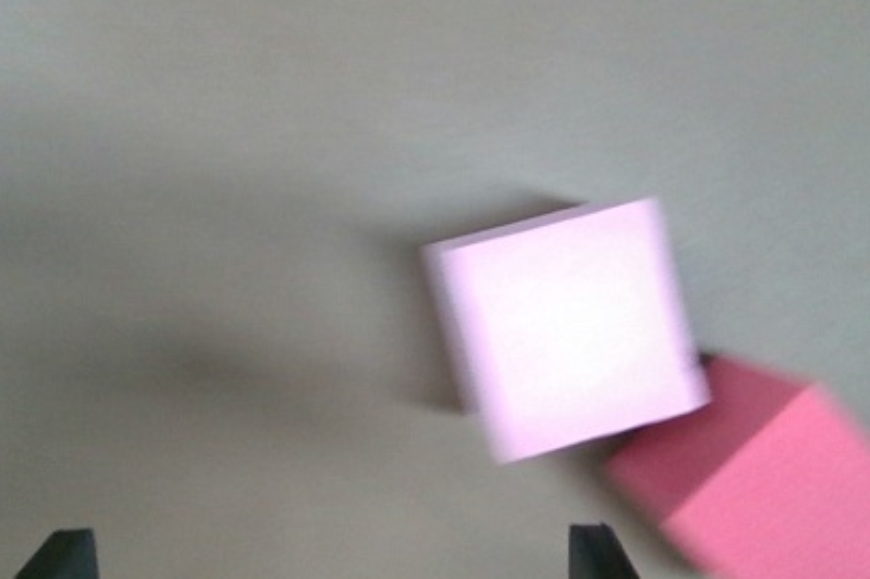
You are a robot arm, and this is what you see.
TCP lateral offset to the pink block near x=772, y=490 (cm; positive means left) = -12.3
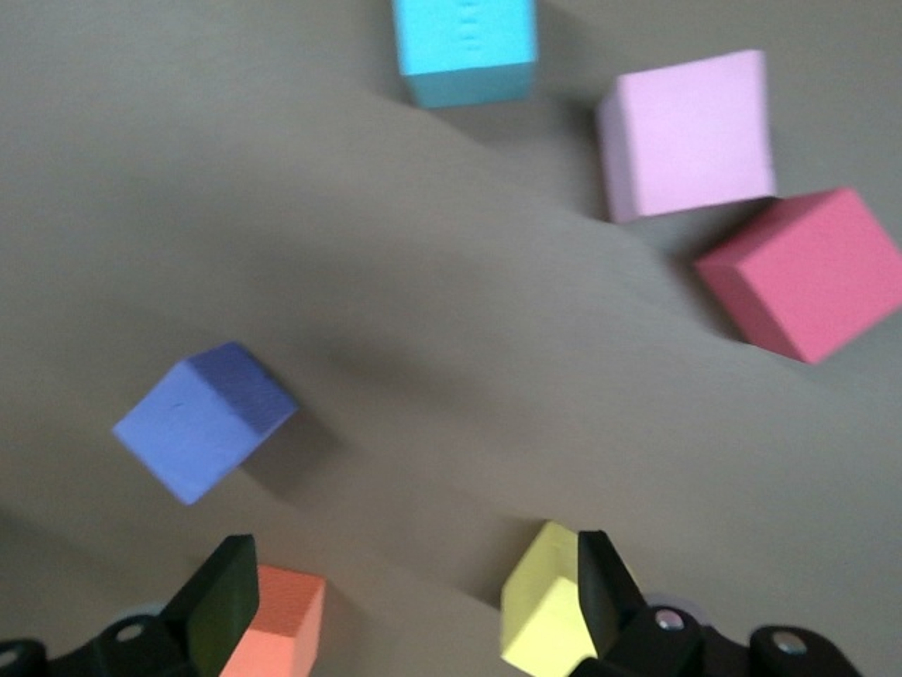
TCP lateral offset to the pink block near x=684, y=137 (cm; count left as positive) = -11.5
